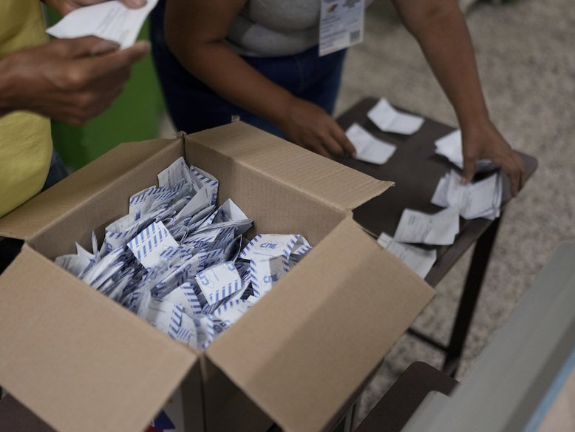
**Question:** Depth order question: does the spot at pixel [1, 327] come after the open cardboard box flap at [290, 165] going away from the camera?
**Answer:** no

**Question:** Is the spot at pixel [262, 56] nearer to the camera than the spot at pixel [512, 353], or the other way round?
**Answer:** the spot at pixel [512, 353]

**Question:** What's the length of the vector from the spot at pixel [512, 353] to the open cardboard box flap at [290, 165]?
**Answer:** 41.3 cm

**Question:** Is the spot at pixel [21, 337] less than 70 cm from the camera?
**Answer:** no

